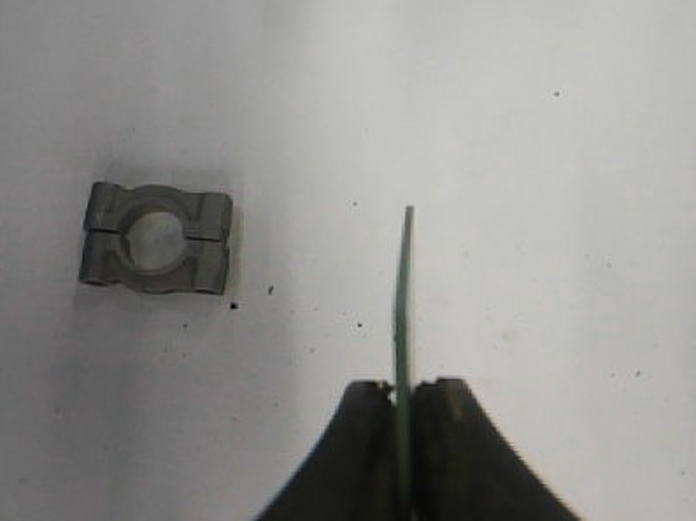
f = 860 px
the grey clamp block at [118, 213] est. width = 52mm
